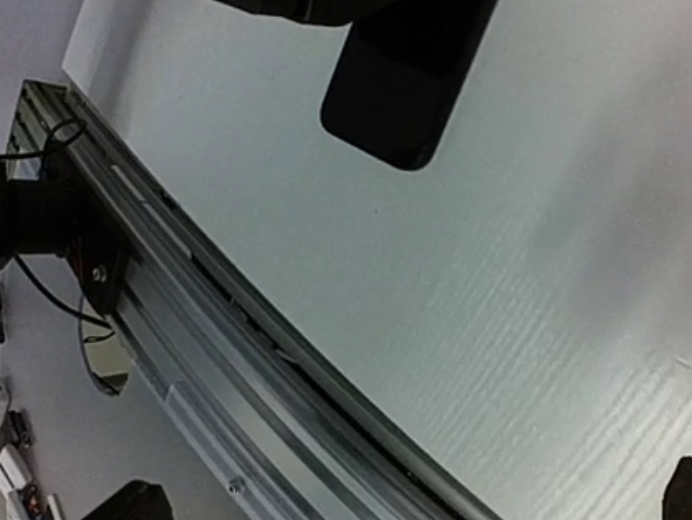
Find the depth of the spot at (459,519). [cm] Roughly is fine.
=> 26 centimetres
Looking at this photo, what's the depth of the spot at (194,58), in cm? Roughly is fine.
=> 38 centimetres
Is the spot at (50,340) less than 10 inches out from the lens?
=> nope
